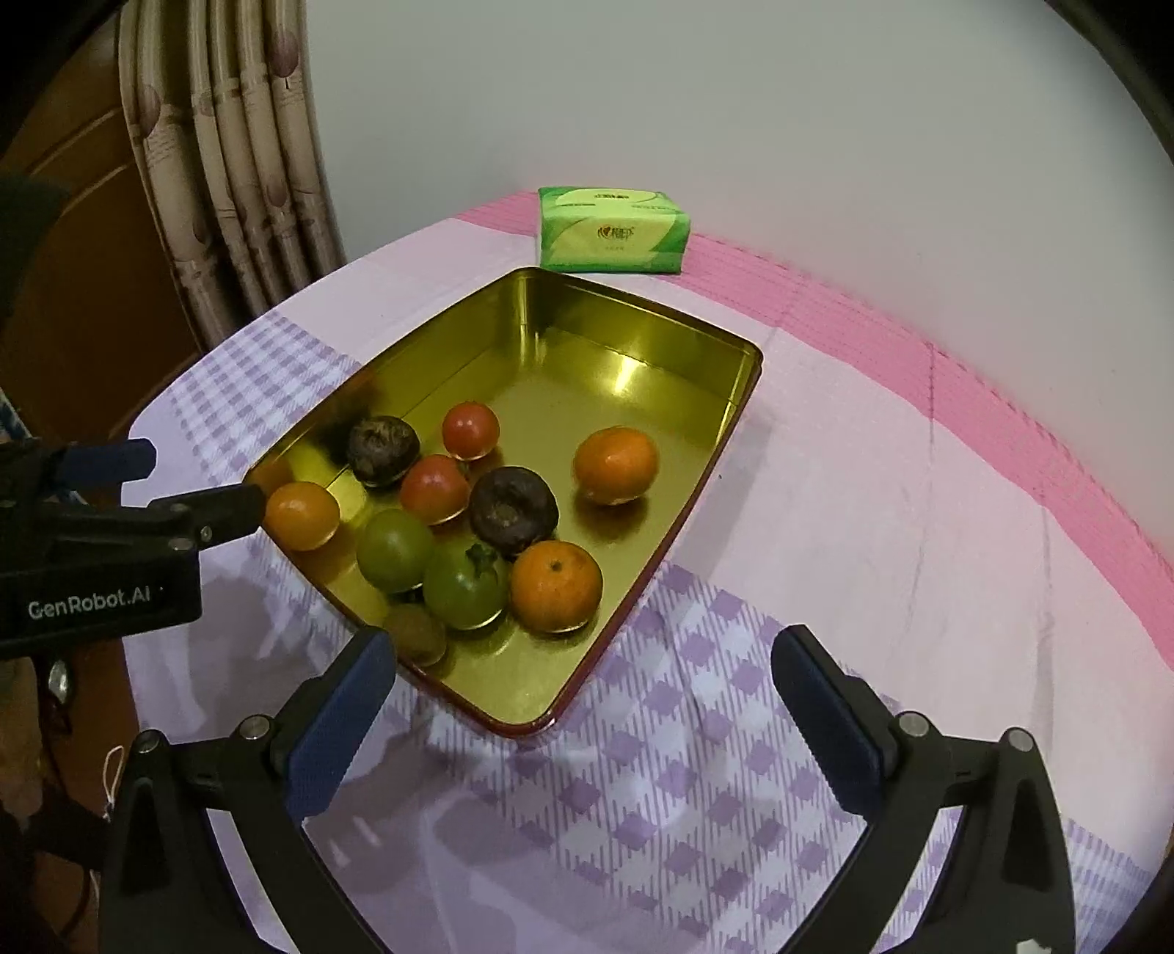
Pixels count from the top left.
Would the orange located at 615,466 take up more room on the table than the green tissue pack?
no
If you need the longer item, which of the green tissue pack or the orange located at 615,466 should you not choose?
the orange
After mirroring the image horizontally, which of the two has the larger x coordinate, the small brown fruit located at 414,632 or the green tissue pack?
the small brown fruit
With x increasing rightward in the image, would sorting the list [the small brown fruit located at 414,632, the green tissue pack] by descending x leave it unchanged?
no
